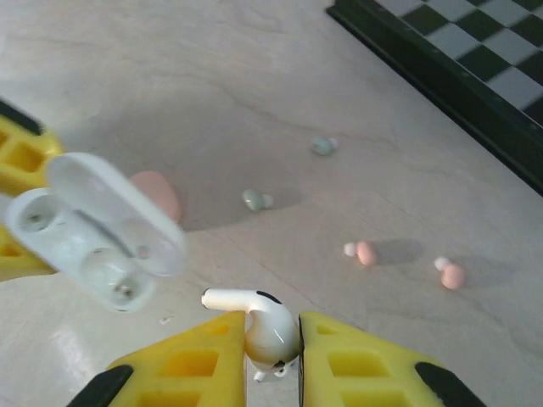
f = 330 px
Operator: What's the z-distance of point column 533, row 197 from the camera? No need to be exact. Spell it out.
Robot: thirty-one centimetres
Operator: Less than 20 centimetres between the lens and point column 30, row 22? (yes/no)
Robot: no
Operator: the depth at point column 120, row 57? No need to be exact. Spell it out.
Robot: forty centimetres
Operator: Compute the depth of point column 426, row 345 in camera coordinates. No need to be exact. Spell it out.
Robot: twenty-six centimetres
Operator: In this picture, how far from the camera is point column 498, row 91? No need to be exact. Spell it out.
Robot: thirty-one centimetres
